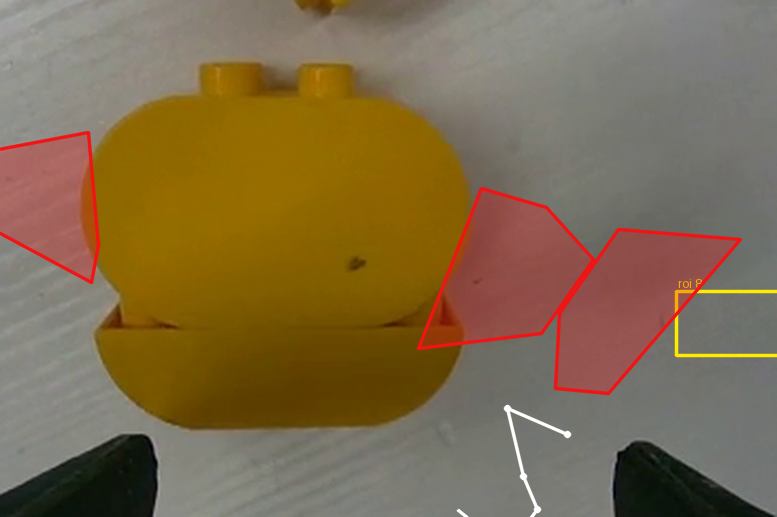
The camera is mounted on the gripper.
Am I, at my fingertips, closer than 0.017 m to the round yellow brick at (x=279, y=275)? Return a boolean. false
